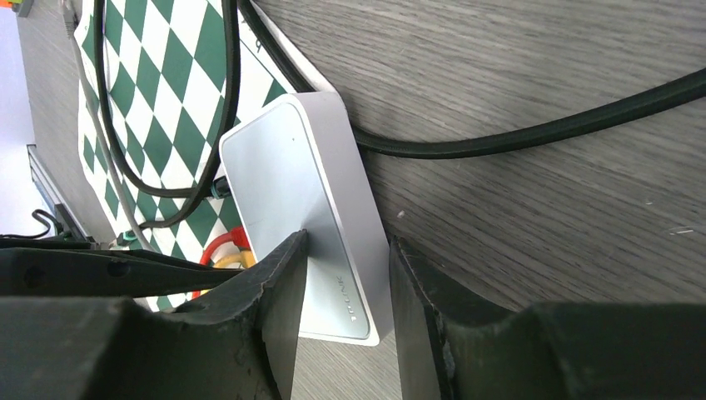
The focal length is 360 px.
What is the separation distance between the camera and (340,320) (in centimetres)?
14.9

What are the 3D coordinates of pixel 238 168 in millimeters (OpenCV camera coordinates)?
(-54, -15, 165)

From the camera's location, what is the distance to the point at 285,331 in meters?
0.10

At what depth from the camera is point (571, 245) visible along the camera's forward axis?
109 mm

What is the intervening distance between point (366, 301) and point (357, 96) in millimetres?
83

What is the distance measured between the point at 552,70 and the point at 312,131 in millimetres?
78

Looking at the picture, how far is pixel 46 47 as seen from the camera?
1.558 feet

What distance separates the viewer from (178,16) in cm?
23.3

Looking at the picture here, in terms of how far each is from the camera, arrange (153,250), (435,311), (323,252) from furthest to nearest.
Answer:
(153,250)
(323,252)
(435,311)

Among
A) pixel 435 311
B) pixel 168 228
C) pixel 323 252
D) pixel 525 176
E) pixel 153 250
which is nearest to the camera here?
pixel 435 311

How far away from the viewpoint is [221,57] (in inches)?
8.26

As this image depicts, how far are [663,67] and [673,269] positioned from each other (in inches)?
2.03

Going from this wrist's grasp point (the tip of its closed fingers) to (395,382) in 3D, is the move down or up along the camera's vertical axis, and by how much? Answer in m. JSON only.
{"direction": "down", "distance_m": 0.069}

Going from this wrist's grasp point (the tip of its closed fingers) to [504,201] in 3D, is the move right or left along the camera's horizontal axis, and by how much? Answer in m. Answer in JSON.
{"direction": "right", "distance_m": 0.053}

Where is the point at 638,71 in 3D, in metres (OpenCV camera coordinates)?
(0.072, -0.033, 0.090)

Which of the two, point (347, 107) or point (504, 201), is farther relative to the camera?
point (347, 107)

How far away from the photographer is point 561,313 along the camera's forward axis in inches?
1.33

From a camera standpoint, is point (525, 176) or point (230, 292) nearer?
point (230, 292)

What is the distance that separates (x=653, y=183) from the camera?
0.304ft

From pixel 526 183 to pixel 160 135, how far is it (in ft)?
0.90

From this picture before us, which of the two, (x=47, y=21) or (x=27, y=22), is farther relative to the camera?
(x=27, y=22)

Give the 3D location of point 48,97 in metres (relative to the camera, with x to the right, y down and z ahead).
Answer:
(-0.447, -0.152, 0.519)

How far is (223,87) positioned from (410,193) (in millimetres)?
139

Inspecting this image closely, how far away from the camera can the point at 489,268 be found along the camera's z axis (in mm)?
127

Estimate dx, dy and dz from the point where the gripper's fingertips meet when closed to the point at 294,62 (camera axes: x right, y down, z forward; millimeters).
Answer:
(-26, -82, 20)

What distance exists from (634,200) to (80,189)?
0.61 metres

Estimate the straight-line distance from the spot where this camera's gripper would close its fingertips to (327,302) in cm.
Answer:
2.7
